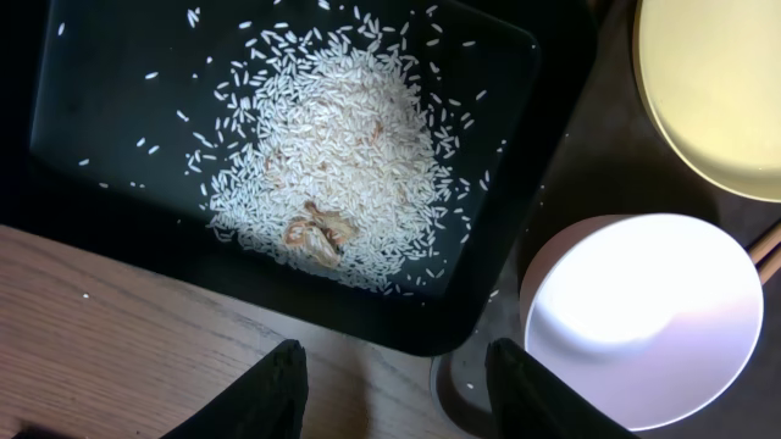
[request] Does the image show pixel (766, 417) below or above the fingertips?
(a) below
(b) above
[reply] a
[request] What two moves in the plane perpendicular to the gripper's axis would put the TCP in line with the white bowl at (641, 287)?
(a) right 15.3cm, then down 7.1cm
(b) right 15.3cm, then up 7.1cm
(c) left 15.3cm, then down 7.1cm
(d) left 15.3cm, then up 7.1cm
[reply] a
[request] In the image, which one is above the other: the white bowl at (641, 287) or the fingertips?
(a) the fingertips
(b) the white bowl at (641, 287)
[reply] b
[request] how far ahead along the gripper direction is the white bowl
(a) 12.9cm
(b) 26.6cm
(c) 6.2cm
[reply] a
